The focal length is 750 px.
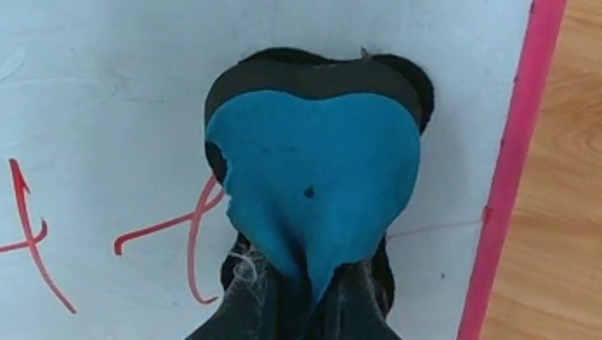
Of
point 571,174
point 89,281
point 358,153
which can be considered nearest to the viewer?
point 358,153

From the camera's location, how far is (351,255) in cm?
12.5

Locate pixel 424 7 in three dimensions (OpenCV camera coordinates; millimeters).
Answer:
(20, -27, 121)

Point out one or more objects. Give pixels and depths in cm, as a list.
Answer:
- small blue-and-black eraser (316, 163): 12.1 cm

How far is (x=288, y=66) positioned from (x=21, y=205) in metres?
0.064

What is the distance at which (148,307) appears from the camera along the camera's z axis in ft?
0.548

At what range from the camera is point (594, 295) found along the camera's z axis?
32.8 cm

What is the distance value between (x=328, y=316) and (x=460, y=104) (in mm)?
47

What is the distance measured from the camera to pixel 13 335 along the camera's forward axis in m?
0.178

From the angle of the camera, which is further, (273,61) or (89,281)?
(89,281)

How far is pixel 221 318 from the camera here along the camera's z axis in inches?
4.15

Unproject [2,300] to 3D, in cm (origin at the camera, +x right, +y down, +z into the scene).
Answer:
(-6.6, 2.9, 16.8)

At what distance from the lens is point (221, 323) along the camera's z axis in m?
0.103

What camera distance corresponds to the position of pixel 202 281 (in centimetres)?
16.1

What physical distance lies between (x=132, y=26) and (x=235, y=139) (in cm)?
2.6

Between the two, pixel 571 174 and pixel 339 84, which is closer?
pixel 339 84

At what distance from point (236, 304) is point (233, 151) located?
1.01 inches

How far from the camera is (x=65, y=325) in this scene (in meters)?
0.174
